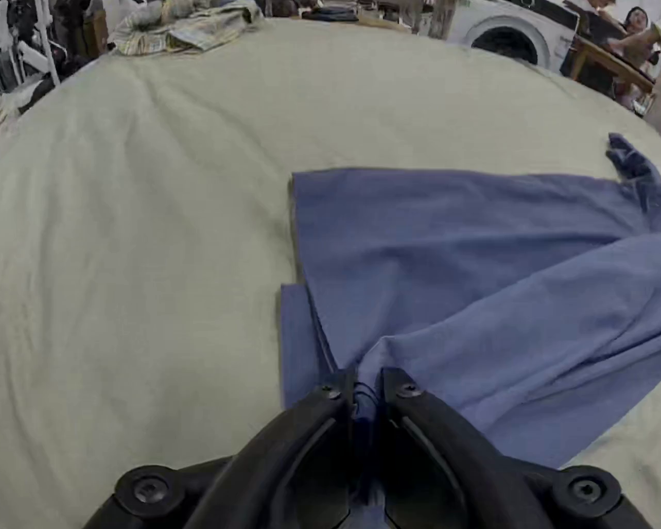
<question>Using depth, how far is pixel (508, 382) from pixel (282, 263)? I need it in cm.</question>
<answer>The distance is about 14.3 cm.</answer>
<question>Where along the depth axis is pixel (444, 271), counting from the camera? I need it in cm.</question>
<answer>Maybe 16.0 cm.</answer>
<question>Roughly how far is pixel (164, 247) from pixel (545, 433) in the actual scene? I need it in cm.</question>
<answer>Approximately 25.2 cm.</answer>
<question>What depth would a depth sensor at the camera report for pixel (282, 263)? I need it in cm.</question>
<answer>17.5 cm or so.</answer>
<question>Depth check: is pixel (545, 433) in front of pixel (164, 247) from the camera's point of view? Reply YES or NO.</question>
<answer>YES.</answer>
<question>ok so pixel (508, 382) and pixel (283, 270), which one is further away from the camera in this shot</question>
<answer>The farther one is pixel (283, 270).</answer>
